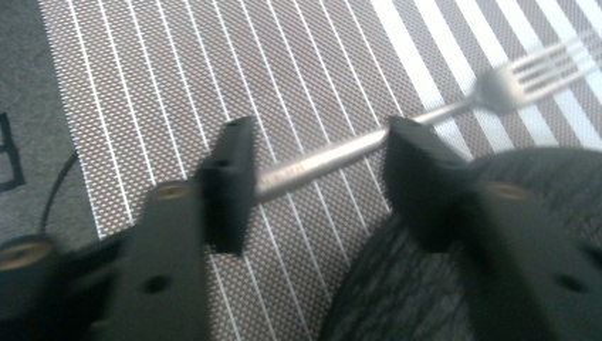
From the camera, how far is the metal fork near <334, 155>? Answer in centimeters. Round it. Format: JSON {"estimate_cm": 14}
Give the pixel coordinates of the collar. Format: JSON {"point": null}
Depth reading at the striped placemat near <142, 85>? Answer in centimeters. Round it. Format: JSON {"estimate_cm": 14}
